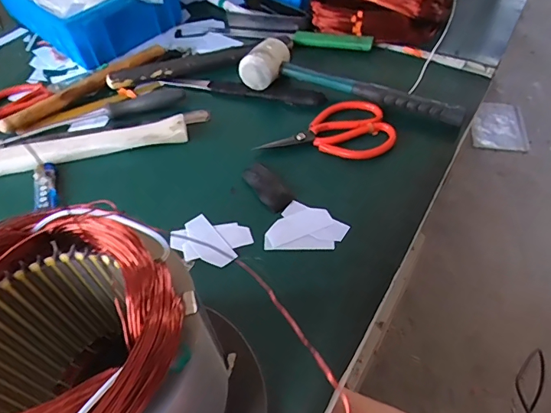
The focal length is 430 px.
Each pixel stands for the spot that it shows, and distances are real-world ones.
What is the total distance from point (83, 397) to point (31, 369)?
0.473 ft

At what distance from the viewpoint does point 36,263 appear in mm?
268

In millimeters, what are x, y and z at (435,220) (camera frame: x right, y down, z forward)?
(505, 44, 1357)

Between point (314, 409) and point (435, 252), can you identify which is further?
point (435, 252)

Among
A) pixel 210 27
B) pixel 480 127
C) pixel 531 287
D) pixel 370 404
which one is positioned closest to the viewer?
pixel 370 404

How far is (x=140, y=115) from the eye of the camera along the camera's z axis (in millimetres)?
577

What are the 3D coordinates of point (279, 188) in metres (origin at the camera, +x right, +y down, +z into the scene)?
(0.005, -0.020, 0.481)

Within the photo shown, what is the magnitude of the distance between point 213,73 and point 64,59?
0.786 ft

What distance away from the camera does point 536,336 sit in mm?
1107

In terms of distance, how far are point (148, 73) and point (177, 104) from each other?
73 millimetres

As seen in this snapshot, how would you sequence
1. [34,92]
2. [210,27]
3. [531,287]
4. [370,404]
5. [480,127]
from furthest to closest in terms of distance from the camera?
[480,127] > [531,287] > [210,27] > [34,92] > [370,404]

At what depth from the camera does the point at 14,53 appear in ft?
2.226

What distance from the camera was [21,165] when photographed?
20.42 inches

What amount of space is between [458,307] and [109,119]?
1.009 m

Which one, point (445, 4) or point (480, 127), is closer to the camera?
point (445, 4)

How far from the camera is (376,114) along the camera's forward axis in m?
0.537

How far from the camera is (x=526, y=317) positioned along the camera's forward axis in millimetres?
1128

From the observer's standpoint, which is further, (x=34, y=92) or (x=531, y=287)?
(x=531, y=287)

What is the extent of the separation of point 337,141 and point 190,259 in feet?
0.715

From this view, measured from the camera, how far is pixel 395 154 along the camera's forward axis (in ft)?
1.663

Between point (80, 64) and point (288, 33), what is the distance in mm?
313

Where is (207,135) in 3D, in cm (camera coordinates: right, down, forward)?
(-8.6, -9.0, 55.1)

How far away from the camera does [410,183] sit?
0.492m
